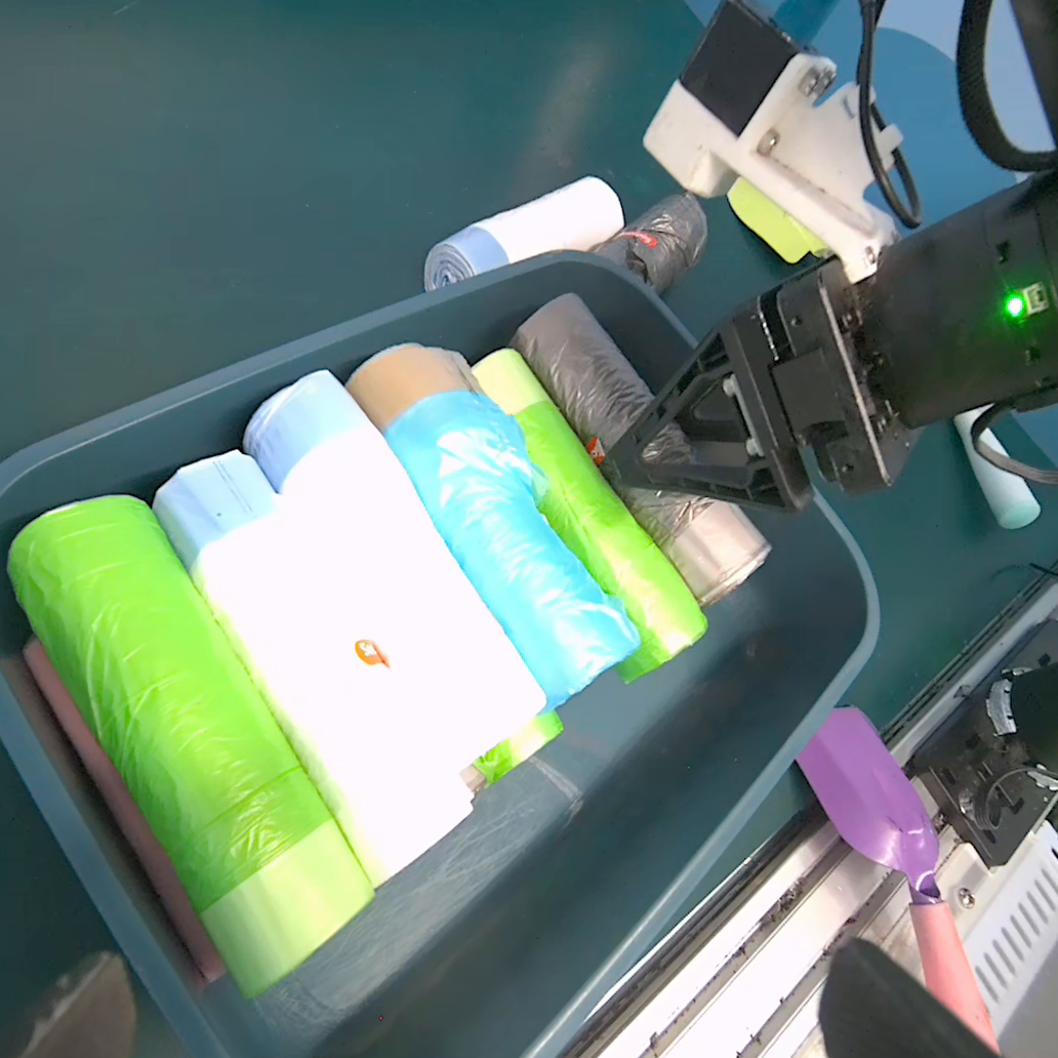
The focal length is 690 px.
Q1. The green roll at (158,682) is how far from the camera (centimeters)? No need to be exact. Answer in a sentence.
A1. From the lens, the green roll at (158,682) is about 20 centimeters away.

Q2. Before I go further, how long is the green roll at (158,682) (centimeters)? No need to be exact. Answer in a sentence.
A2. Physically, the green roll at (158,682) is about 14 centimeters in length.

